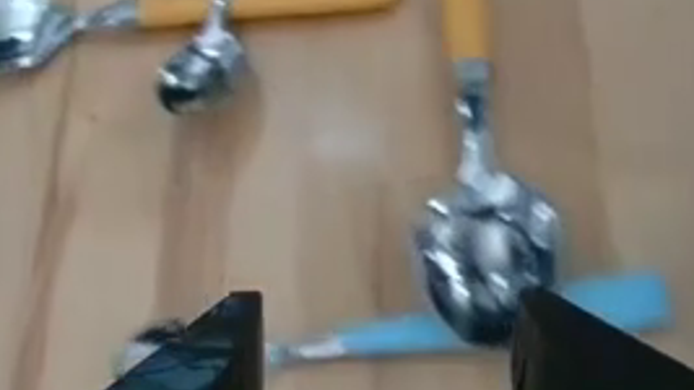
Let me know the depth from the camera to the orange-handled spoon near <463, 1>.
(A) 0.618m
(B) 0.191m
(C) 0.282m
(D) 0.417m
C
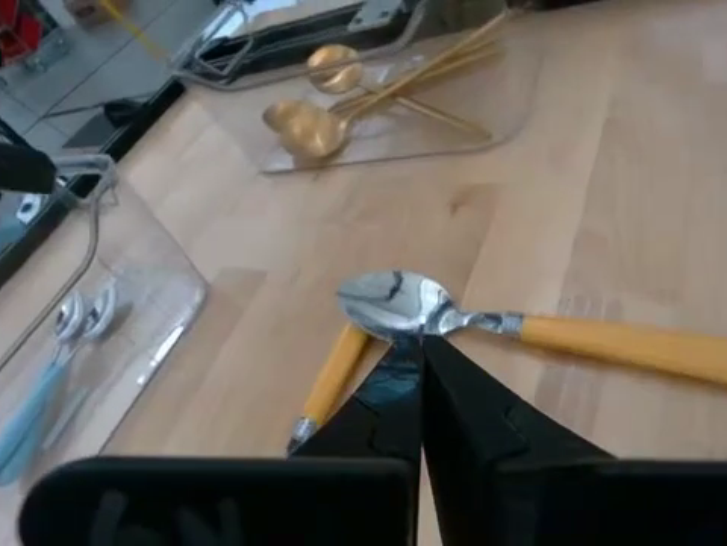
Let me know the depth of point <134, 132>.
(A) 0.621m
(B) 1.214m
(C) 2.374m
A
